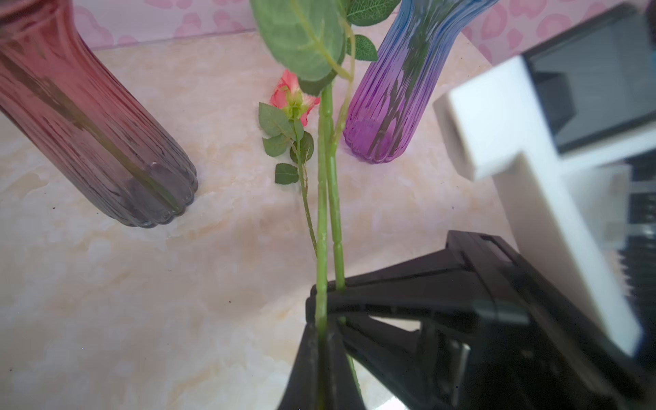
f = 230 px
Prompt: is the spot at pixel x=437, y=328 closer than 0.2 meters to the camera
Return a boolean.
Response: True

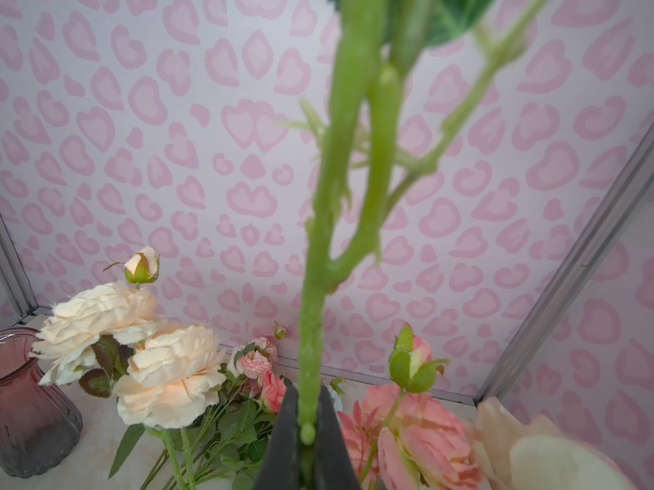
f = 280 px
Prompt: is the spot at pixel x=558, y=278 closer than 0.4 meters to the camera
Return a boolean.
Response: False

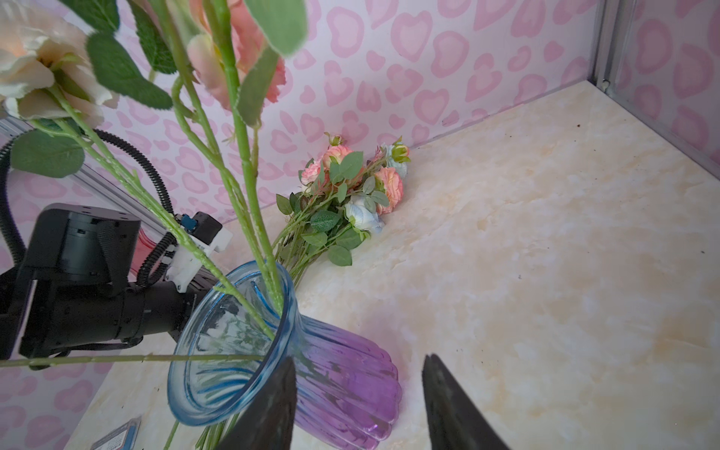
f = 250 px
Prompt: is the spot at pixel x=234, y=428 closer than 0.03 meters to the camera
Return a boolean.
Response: False

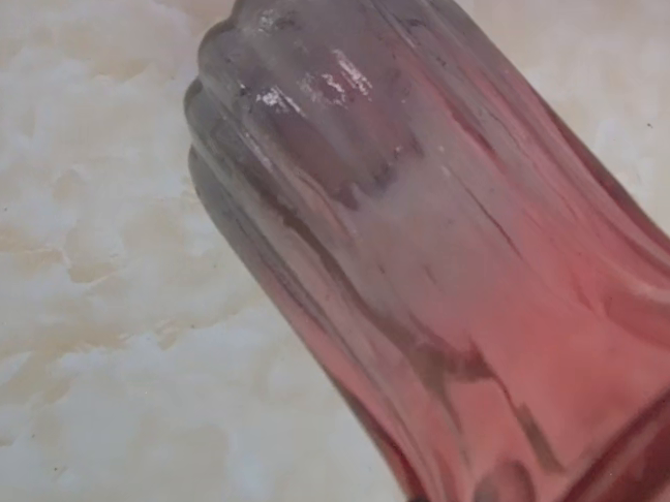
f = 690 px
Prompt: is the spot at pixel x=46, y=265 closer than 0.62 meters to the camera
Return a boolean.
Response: True

